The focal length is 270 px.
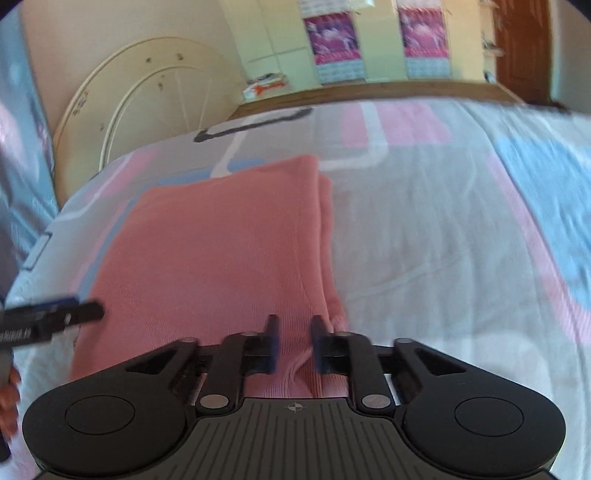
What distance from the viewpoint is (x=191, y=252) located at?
8.13 inches

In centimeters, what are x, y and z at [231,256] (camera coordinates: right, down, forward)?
(-4.6, 0.1, 19.5)

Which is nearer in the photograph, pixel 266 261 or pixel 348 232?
pixel 266 261

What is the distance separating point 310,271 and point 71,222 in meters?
0.549

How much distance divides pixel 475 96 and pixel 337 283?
167.9 cm

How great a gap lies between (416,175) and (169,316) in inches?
10.49

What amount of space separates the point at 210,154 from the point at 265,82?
196.9cm

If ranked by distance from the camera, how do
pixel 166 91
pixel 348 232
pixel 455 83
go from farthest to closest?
pixel 455 83
pixel 166 91
pixel 348 232

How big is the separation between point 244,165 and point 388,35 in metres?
2.211

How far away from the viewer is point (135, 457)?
0.034 meters

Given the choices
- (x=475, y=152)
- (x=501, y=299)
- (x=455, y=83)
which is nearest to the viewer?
(x=501, y=299)

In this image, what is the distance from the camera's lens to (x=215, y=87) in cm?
156.3

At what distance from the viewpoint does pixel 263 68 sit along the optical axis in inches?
79.40

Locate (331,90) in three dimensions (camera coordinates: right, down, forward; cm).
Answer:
(24.4, -110.6, 160.7)

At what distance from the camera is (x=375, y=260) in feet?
0.694

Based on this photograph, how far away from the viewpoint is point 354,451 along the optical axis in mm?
41

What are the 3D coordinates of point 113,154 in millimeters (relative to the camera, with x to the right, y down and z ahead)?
(-719, -397, 862)

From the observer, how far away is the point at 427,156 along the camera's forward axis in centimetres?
28.3

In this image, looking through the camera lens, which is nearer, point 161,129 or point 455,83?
point 161,129

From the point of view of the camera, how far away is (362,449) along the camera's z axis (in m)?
0.042

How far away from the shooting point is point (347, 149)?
336 mm

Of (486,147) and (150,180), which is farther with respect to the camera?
(150,180)

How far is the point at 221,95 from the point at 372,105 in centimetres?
162.2
